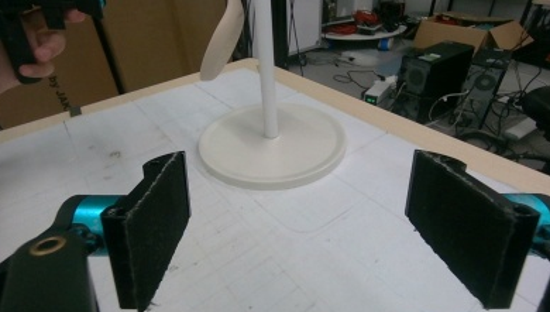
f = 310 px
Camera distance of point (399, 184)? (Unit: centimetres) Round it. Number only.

36

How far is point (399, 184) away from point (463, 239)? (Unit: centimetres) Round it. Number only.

30

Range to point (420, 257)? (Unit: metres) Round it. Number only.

0.28

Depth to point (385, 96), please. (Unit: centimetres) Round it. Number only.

183

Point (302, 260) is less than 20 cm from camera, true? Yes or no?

no

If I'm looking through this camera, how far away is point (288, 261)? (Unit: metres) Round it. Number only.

0.28

